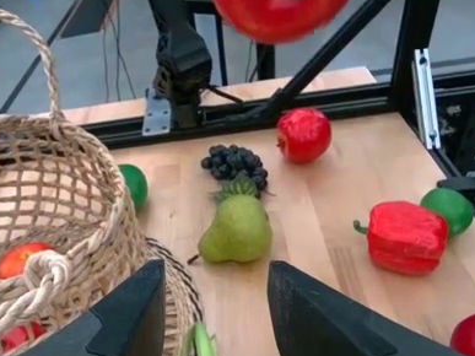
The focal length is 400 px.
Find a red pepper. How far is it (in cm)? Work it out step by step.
Pixel: (406, 231)
Edge pixels: (390, 268), (408, 202)
Size in the image = sqrt((408 - 390)**2 + (268 - 202)**2) = 68 px
True size ~ 7.6 cm
Depth = focal length * true size / size in the image = 400 * 7.6 / 68 = 44.7 cm
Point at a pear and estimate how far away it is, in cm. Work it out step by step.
Pixel: (235, 241)
Edge pixels: (215, 214), (270, 238)
Size in the image = sqrt((270 - 215)**2 + (238 - 214)**2) = 60 px
True size ~ 7.1 cm
Depth = focal length * true size / size in the image = 400 * 7.1 / 60 = 47.3 cm
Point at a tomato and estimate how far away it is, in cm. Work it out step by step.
Pixel: (303, 124)
Edge pixels: (304, 108), (304, 162)
Size in the image = 162 - 108 = 54 px
True size ~ 8.2 cm
Depth = focal length * true size / size in the image = 400 * 8.2 / 54 = 60.7 cm
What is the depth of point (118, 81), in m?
2.955
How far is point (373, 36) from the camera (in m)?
2.861
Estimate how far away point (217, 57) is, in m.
1.916
